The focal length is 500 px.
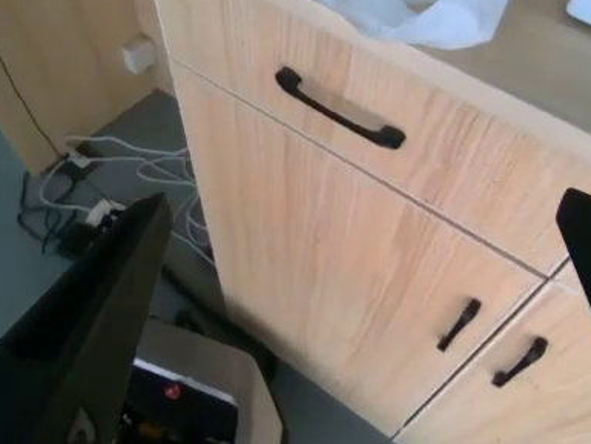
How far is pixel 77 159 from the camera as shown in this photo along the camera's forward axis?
1.498 meters

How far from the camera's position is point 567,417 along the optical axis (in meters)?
0.509

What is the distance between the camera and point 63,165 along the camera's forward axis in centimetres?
149.5

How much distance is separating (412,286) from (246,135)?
0.232m

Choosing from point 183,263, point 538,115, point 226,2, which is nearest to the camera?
point 538,115

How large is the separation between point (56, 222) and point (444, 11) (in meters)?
1.355

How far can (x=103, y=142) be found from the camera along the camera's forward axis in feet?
5.022

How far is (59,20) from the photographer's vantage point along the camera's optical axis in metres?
1.261

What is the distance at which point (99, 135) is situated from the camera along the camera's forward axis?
1.553 m

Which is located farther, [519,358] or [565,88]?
[519,358]

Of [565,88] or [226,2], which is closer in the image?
[565,88]

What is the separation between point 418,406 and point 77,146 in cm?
124.6

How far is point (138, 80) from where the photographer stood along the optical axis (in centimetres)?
156.2

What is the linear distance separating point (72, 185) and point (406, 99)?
1322mm

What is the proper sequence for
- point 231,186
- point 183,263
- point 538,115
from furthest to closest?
point 183,263 > point 231,186 > point 538,115

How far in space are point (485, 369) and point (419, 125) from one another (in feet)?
1.079

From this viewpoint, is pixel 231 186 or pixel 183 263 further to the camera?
pixel 183 263

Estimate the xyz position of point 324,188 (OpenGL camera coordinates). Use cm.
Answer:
(2.9, 3.2, -49.0)

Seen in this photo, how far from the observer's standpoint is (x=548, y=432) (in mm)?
558

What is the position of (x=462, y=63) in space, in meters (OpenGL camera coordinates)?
(0.105, 0.099, -0.308)

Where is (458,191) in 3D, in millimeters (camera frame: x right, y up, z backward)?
(124, 23, -373)

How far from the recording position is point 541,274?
38.1 centimetres

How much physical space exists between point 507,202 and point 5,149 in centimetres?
156.8
